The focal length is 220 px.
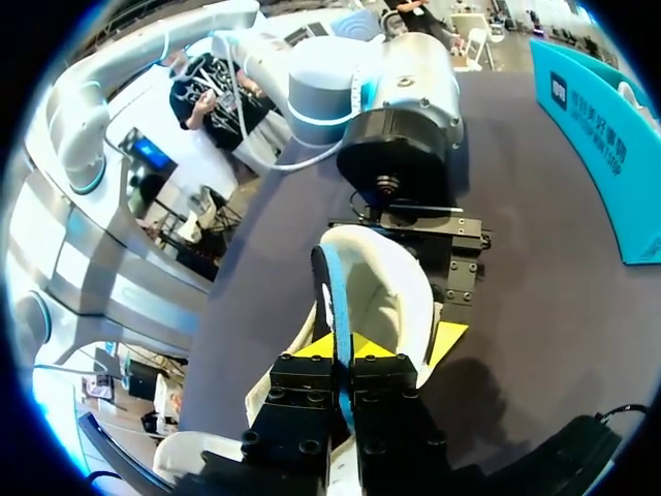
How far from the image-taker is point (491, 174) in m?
0.21

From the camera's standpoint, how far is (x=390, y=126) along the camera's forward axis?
0.324 feet

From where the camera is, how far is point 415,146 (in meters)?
0.10

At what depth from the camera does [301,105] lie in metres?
0.23

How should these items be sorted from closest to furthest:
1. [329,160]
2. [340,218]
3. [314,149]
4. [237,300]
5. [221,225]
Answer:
[340,218] → [237,300] → [329,160] → [314,149] → [221,225]

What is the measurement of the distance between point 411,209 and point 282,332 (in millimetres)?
201

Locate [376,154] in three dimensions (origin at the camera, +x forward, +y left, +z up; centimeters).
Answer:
(10.8, -1.7, 5.4)

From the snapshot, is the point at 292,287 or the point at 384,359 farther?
the point at 292,287

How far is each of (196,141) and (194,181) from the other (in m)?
0.56

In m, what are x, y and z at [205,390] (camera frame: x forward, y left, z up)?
(0.254, 0.235, -0.228)

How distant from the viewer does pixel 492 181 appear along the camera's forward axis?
207 mm

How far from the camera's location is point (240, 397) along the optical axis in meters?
0.22

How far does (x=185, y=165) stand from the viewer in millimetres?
2011

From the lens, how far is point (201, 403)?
243mm

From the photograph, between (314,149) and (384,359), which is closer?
(384,359)

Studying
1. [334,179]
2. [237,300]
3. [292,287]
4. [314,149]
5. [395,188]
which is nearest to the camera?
[395,188]

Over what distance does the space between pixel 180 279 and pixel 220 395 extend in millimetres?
521

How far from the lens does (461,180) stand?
0.23 metres

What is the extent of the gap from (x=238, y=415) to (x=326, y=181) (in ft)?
1.28

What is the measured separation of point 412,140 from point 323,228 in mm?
212

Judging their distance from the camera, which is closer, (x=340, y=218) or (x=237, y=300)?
(x=340, y=218)

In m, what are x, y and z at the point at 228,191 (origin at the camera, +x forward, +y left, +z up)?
(2.643, 1.627, 0.873)

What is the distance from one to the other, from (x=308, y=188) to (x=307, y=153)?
140 millimetres
